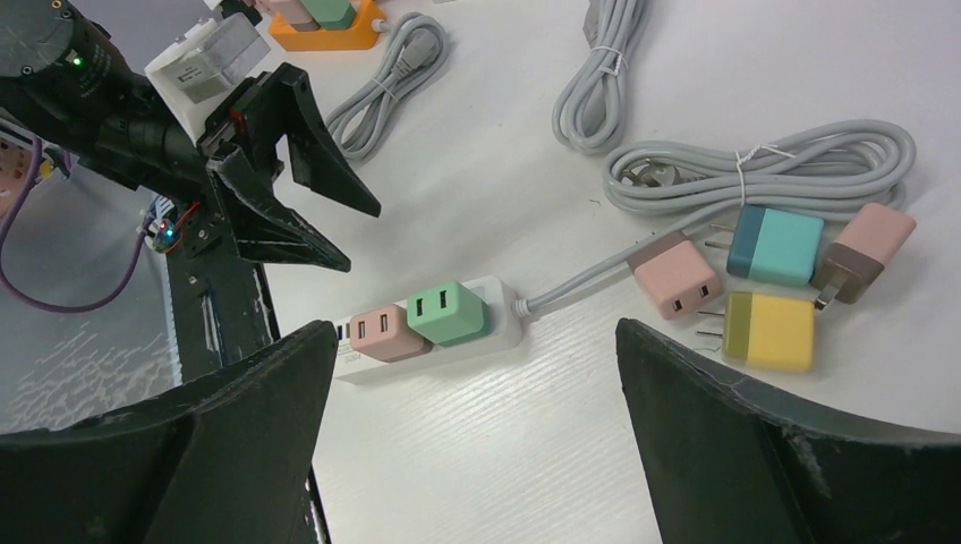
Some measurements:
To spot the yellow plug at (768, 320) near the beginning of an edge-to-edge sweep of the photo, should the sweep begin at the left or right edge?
Right.
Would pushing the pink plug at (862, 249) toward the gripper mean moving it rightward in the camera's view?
No.
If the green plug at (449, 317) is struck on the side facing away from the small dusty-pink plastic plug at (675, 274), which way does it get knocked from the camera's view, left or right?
Right.
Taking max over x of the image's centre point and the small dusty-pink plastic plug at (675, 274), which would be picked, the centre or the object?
The object.
